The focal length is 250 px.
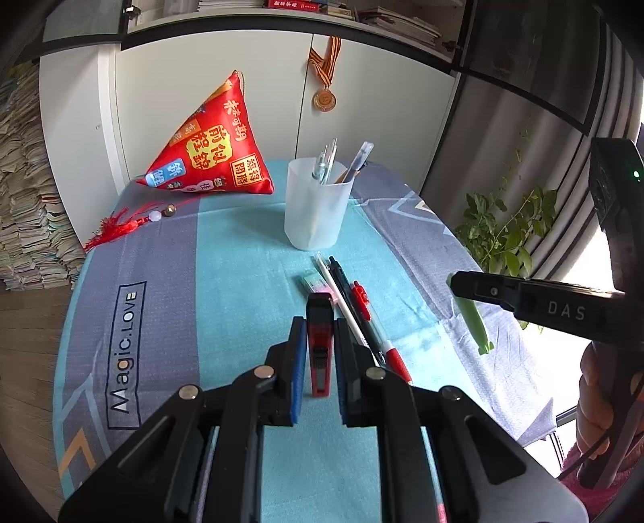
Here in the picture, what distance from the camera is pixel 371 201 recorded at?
0.409m

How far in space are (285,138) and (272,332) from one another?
59.7cm

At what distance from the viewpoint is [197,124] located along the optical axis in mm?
271

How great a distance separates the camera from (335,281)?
27.5 centimetres

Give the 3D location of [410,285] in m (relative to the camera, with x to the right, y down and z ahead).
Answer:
(0.107, 0.029, 0.291)

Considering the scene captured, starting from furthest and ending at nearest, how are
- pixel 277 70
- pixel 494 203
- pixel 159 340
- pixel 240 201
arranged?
pixel 494 203, pixel 277 70, pixel 240 201, pixel 159 340

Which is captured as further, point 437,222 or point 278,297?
point 437,222

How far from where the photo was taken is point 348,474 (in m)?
0.138

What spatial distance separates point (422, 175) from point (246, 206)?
79.6 centimetres

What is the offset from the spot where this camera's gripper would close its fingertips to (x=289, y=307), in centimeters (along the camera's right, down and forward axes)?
(-3.4, 1.1, 11.3)

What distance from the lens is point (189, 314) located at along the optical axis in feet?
0.706

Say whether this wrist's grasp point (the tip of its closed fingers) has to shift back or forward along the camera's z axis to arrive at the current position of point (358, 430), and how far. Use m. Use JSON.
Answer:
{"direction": "forward", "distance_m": 0.036}

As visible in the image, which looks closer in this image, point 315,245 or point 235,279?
point 235,279

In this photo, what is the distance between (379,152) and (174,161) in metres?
0.676

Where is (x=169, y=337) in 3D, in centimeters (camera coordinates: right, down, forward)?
(-14.5, 7.1, 19.2)

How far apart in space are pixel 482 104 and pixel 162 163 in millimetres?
954

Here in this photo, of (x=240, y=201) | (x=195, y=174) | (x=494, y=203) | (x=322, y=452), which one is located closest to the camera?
(x=322, y=452)

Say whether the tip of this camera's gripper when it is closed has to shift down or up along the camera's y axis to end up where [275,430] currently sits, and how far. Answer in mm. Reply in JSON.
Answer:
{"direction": "down", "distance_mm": 96}

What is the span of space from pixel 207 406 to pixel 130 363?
18.1 cm

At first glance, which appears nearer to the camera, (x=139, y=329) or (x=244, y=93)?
(x=139, y=329)

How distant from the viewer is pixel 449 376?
209 mm

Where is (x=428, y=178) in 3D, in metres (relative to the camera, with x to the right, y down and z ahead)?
(0.450, -0.357, 0.943)

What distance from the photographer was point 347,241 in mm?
331

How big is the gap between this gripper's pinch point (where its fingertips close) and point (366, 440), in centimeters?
11.9

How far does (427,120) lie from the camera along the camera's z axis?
0.709 metres

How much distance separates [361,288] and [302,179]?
132 mm

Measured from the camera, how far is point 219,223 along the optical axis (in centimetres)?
31.4
